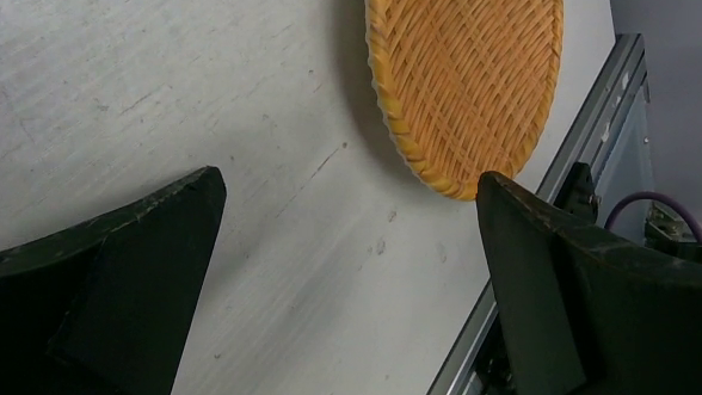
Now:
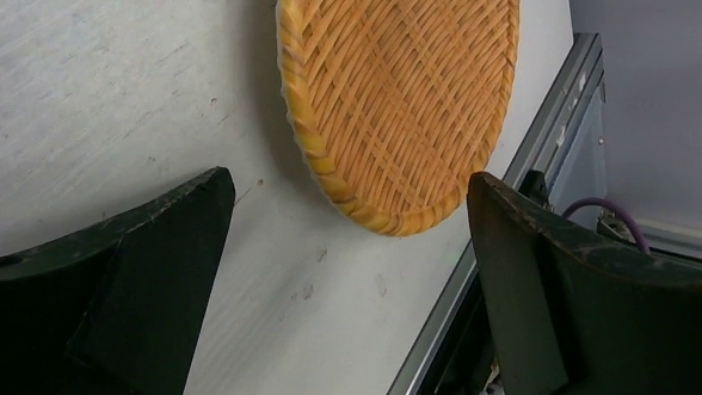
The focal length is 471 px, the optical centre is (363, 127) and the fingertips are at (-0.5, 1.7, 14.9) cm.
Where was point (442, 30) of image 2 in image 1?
[493, 22]
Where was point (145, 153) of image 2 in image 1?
[261, 110]
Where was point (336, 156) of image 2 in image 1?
[409, 121]
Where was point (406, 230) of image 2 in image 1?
[466, 196]
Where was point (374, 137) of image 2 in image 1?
[437, 112]
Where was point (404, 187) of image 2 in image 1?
[463, 158]
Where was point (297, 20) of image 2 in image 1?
[382, 2]
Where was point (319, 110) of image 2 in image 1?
[396, 79]
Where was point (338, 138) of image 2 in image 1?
[410, 107]
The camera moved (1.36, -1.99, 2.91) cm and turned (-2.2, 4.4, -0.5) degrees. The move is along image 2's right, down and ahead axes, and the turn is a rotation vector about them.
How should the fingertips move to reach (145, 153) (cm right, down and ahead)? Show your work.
In image 1: (261, 110)
Lens distortion: small
Without the rotation = (261, 110) rotated by (2.2, -4.4, 0.5) degrees = (222, 90)
Parallax in x = 222 - 145 = 77 px
Pixels from centre = 222 - 363 = -141 px
Depth = (focal length * move right - pixels from centre * move ahead) / parallax = (471 * 1.36 - (-141) * 2.91) / 77 = (640.56 - (-410.31)) / 77 = 1050.87 / 77 = 13.6 cm
Right of the camera = (x - centre x) * depth / focal length = (145 - 363) * 13.6 / 471 = -6.3 cm
Down from the camera = (y - centre y) * depth / focal length = (153 - 127) * 13.6 / 471 = 0.8 cm
Offset = (right, down, depth) - fingertips = (-6.3, 0.8, 13.6) - (-0.5, 1.7, 14.9) = (-5.8, -0.9, -1.3) cm
Between the fingers? no
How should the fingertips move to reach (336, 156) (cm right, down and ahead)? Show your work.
In image 1: (409, 121)
Lens distortion: small
Without the rotation = (409, 121) rotated by (2.2, -4.4, 0.5) degrees = (373, 103)
Parallax in y = 103 - 156 = -53 px
Pixels from centre = 103 - 127 = -24 px
Depth = (focal length * move down - pixels from centre * move ahead) / parallax = (471 * (-1.99) - (-24) * 2.91) / (-53) = (-937.29 - (-69.84)) / (-53) = -867.45 / (-53) = 16.4 cm
Right of the camera = (x - centre x) * depth / focal length = (336 - 363) * 16.4 / 471 = -0.9 cm
Down from the camera = (y - centre y) * depth / focal length = (156 - 127) * 16.4 / 471 = 1.0 cm
Offset = (right, down, depth) - fingertips = (-0.9, 1.0, 16.4) - (-0.5, 1.7, 14.9) = (-0.4, -0.7, 1.5) cm
Between the fingers? maybe
